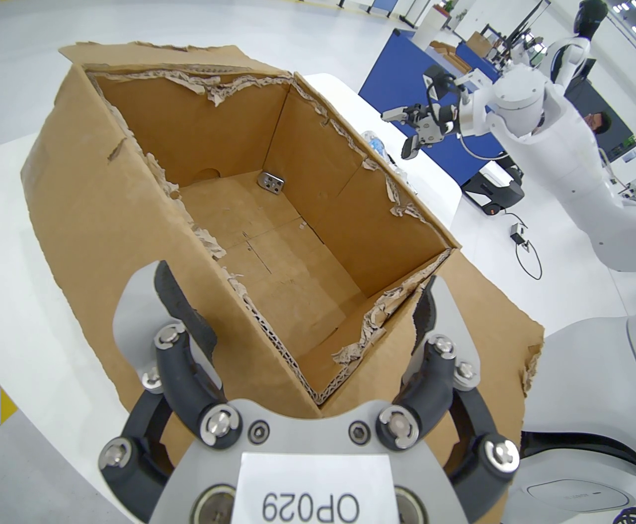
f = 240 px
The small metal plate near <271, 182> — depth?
40.5 cm
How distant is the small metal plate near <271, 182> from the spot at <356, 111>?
49.0 cm
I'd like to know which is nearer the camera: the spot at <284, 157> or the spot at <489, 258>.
the spot at <284, 157>
